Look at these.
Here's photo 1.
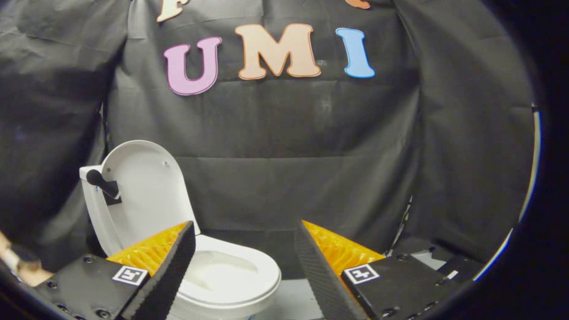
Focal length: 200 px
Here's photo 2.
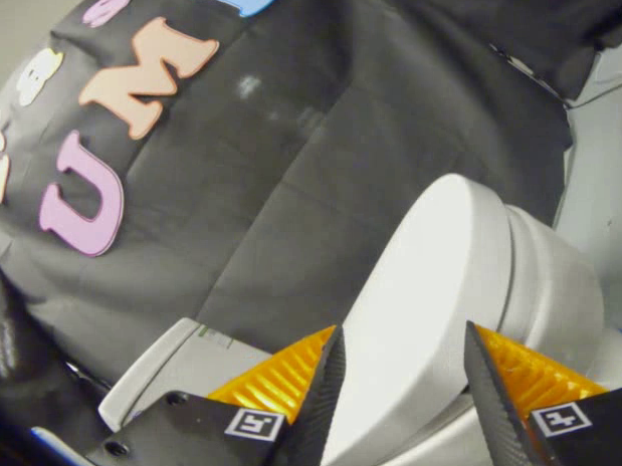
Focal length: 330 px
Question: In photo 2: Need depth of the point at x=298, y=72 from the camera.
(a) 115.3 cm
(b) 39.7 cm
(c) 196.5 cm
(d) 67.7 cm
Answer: d

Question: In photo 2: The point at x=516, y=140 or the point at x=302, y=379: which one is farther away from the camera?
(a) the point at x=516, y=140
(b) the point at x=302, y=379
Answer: a

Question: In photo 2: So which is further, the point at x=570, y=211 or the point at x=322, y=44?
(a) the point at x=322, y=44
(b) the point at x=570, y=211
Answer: a

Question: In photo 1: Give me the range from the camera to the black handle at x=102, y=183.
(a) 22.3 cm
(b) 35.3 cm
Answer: b

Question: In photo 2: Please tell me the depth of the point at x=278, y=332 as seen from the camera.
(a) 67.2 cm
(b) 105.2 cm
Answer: a

